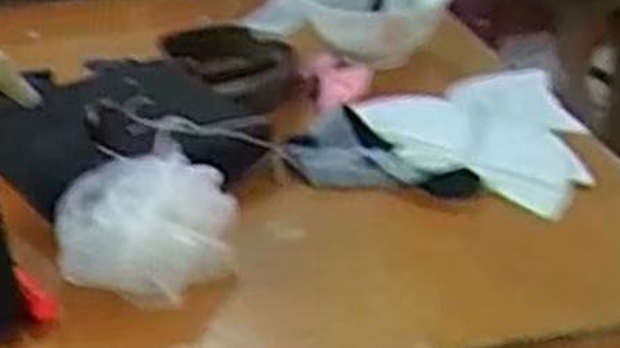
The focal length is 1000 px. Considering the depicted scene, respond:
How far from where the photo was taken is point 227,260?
53.9cm

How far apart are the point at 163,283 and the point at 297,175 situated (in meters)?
0.155

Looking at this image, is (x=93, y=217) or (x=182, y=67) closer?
(x=93, y=217)

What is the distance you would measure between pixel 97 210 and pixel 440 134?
263 millimetres

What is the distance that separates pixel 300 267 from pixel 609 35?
3.743 ft

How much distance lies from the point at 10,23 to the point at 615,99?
0.720 m

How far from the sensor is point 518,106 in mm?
734

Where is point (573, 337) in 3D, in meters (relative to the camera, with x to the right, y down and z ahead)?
(0.131, 0.082, 0.504)

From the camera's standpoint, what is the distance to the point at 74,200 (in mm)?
548

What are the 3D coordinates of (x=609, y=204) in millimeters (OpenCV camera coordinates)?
(182, 19, 614)

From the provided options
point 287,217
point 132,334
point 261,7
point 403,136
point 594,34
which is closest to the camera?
point 132,334

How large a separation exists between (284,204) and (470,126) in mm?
170

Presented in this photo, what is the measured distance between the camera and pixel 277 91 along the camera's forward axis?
28.92 inches

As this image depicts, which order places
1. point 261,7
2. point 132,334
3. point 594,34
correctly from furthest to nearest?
1. point 594,34
2. point 261,7
3. point 132,334

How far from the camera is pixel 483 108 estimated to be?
0.741 metres

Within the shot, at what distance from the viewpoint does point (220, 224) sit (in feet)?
1.790

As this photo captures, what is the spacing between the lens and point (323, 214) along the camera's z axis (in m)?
0.614

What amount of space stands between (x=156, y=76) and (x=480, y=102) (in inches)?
9.54

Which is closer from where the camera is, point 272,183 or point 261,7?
point 272,183

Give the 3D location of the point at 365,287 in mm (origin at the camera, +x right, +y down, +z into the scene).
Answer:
(31, 62, 549)

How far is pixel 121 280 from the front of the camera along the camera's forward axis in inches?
20.54

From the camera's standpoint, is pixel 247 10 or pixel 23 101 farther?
pixel 247 10

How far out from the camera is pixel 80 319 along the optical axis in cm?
50.8
